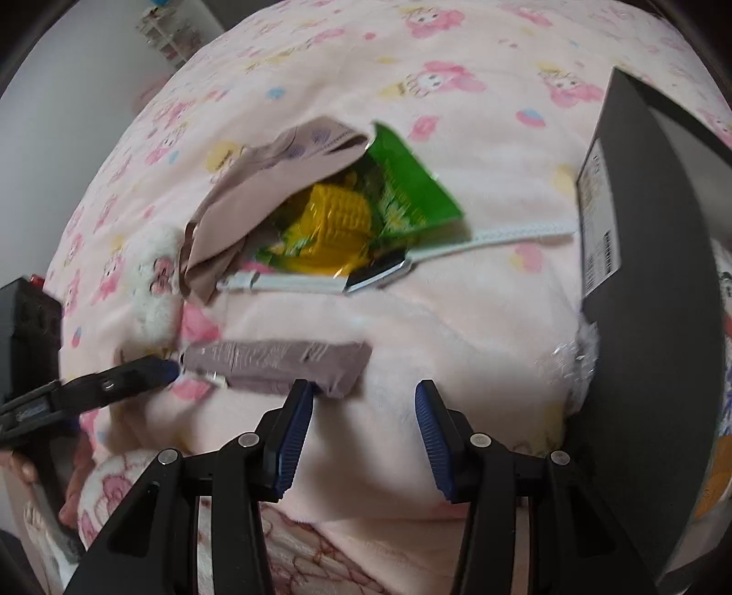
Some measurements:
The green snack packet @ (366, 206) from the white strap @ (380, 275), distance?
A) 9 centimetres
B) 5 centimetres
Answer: B
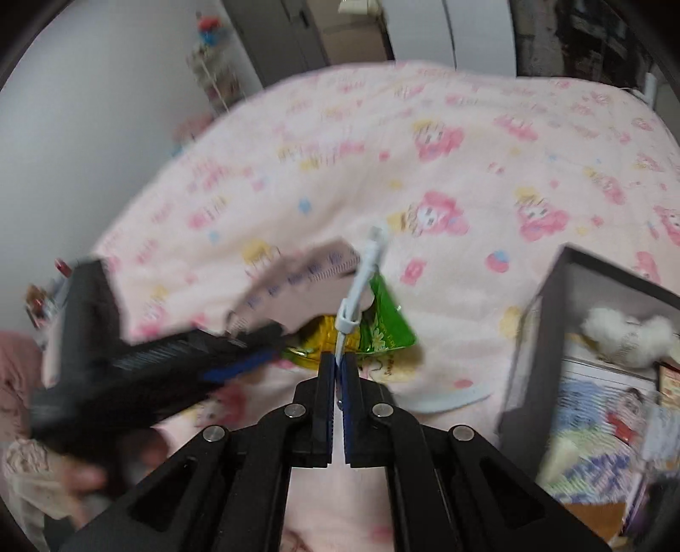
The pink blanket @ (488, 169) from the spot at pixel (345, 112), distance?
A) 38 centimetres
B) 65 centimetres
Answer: A
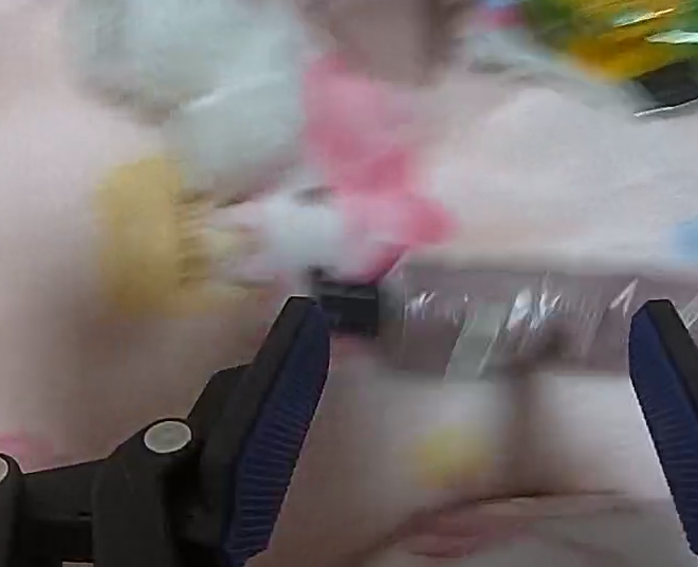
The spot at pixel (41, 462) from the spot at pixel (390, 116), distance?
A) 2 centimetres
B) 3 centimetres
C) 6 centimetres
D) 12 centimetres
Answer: D
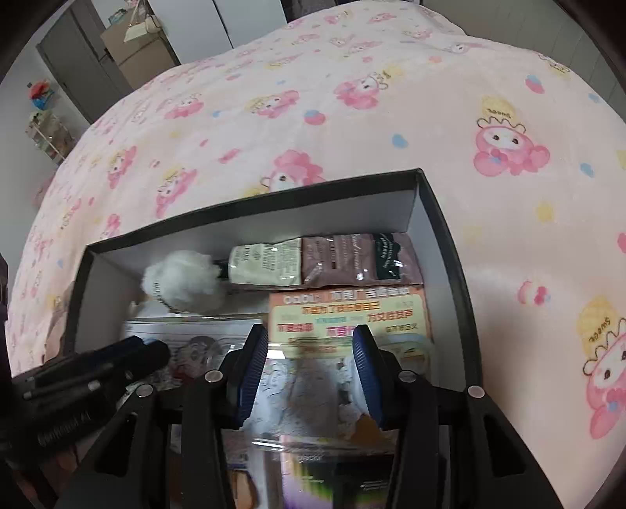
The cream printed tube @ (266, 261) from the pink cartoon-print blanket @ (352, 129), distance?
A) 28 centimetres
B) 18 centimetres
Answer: B
